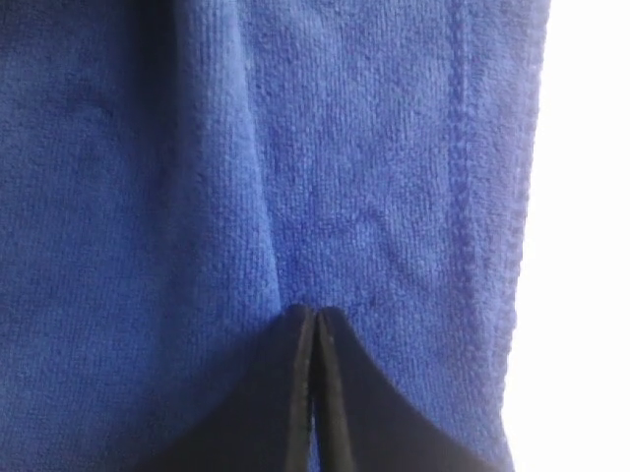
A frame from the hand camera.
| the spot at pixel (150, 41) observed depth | 12.0 centimetres. |
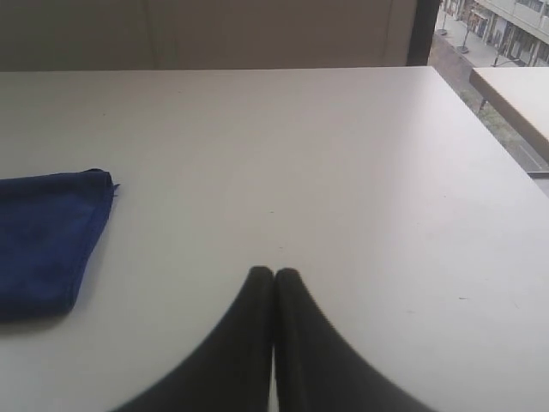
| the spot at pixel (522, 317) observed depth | 29.6 centimetres. |
